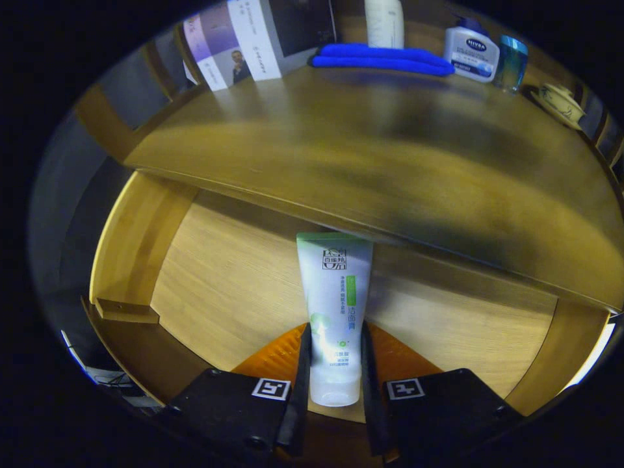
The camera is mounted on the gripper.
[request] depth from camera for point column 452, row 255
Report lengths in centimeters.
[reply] About 6.7 centimeters from the camera.
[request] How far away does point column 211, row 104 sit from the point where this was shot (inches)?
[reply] Roughly 6.2 inches from the viewpoint.
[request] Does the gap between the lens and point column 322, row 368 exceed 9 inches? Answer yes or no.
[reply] No
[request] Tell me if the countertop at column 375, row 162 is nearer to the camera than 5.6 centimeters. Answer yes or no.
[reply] No
